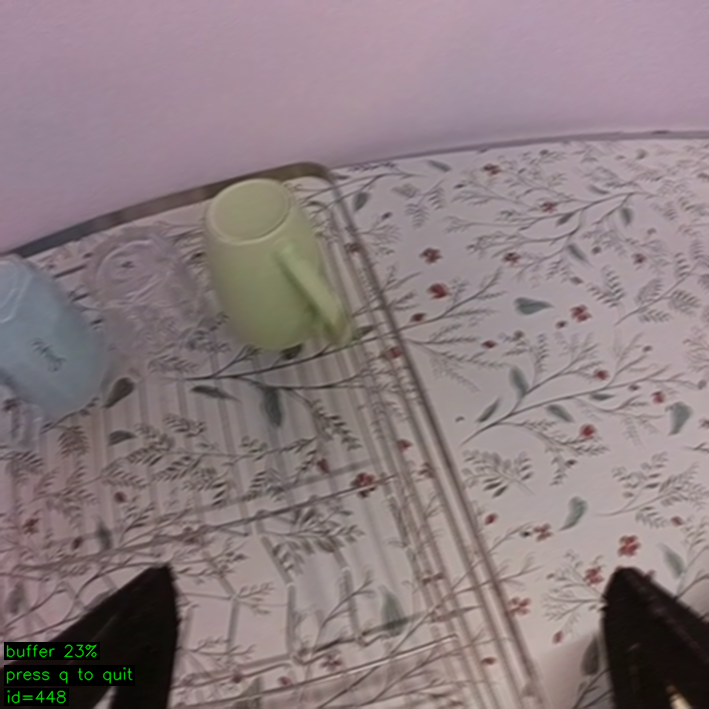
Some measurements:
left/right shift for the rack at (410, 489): 1.3cm to the right
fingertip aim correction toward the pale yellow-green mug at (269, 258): 7.1cm to the left; 1.1cm up
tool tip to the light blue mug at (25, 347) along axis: 16.8cm
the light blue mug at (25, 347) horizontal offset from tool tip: 22.6cm to the left
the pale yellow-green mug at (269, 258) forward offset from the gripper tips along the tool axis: 21.6cm
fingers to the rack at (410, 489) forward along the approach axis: 20.1cm
